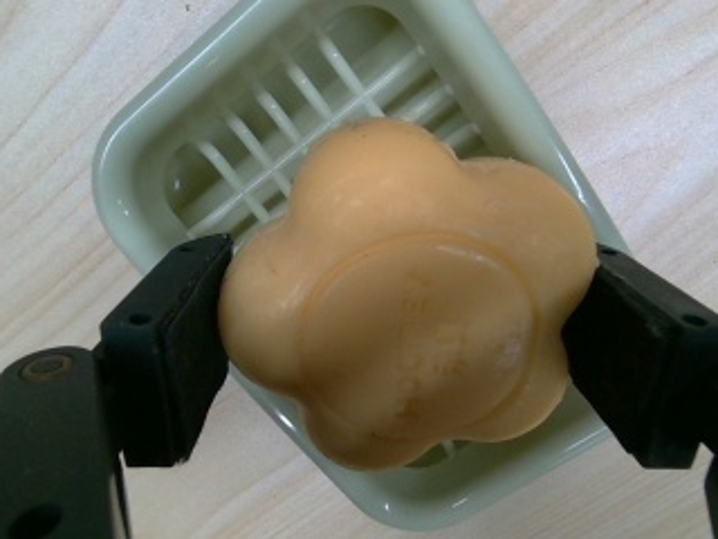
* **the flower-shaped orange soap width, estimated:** 2.4 inches
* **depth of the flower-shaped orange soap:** 2.9 inches
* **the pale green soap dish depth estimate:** 4.4 inches
